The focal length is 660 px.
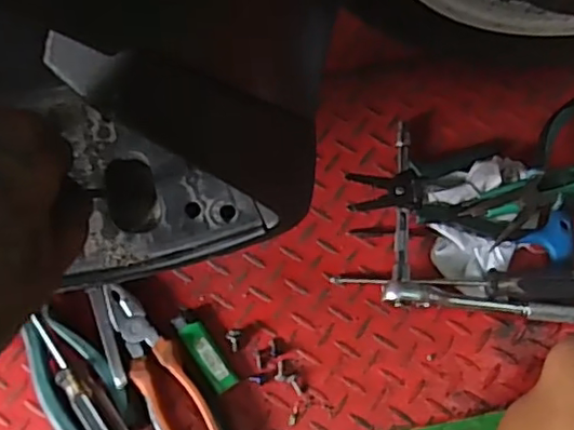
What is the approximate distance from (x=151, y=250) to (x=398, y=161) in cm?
33.0

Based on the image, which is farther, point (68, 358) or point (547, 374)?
point (68, 358)

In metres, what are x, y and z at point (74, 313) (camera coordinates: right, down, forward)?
(-0.187, 0.090, 0.603)

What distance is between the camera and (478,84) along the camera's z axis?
659 millimetres

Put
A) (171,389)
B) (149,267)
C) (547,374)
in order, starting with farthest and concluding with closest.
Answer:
(171,389) > (547,374) > (149,267)

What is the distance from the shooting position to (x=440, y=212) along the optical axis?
58.7 cm

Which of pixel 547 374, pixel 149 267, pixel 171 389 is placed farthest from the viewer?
pixel 171 389

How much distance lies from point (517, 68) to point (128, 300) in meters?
0.437

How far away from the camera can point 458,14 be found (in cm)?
56.3

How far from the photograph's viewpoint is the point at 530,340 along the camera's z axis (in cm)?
56.4

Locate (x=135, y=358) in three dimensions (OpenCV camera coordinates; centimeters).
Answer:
(-12.9, 12.5, 57.5)

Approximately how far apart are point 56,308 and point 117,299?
5.7 centimetres

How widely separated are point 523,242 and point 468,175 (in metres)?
0.081

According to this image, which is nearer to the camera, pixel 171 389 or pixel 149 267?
pixel 149 267

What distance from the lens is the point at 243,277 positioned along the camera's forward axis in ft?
2.012

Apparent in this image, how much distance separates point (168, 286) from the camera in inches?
24.09

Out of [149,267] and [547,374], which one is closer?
[149,267]

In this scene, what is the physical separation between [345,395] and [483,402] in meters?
0.122

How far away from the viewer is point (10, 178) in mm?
208

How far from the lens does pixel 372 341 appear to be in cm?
58.0

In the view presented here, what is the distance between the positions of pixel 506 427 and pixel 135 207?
12.32 inches

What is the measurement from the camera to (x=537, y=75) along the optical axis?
649mm

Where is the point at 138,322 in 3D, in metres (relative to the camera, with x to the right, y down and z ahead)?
(-0.129, 0.096, 0.590)
